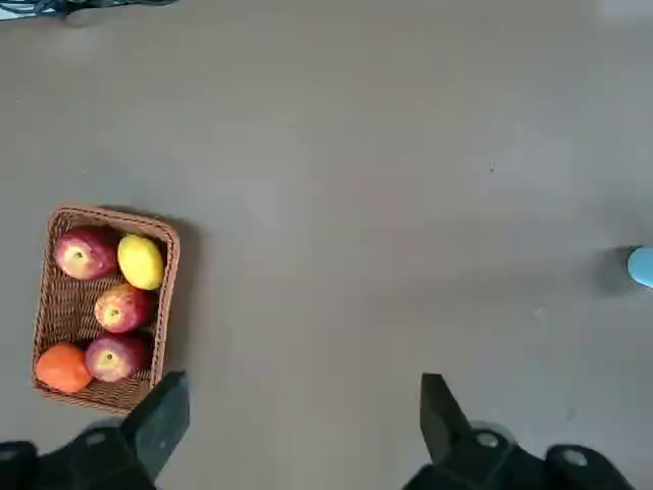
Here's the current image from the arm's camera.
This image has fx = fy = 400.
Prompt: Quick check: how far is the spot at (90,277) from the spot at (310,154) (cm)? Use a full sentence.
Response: A straight line from the spot at (90,277) to the spot at (310,154) would be 36.7 centimeters long.

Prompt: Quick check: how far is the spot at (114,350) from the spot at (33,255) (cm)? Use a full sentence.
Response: A straight line from the spot at (114,350) to the spot at (33,255) would be 22.0 centimeters long.

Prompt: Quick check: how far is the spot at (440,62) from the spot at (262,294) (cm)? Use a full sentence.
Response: A straight line from the spot at (440,62) to the spot at (262,294) would be 43.3 centimeters long.

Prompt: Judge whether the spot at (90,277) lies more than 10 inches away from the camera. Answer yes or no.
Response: Yes

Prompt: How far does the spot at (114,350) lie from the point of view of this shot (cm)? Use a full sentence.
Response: From where the picture was taken, the spot at (114,350) is about 57.2 centimeters away.

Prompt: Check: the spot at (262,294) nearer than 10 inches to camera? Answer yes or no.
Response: No

